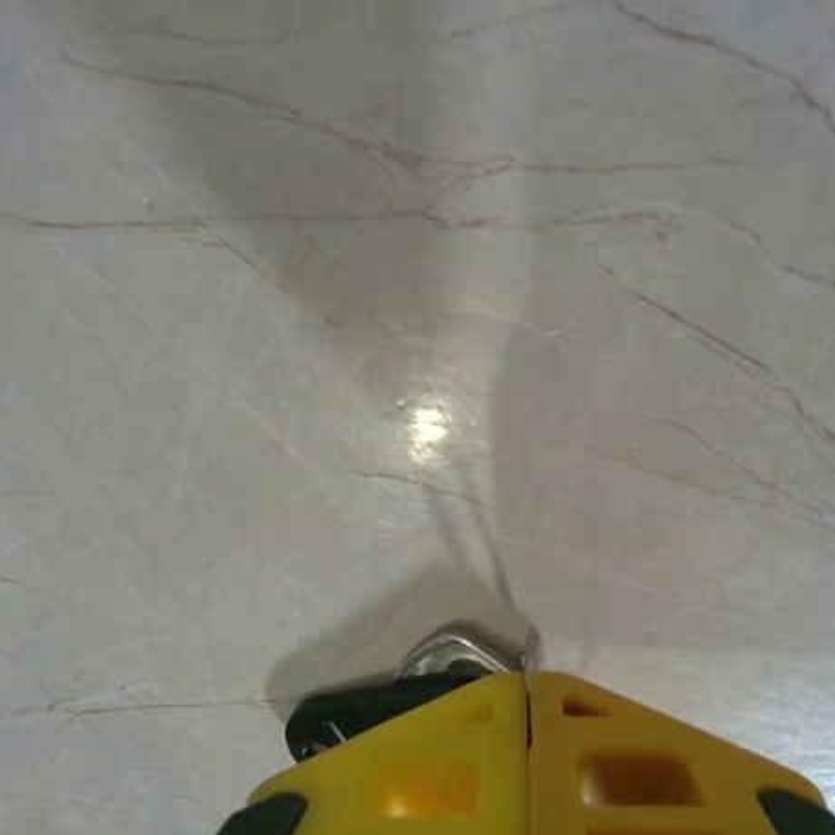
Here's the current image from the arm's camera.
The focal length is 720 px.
please estimate depth for the black-headed key located at x=367, y=707
(Unit: centimetres) Round it. -> 11cm
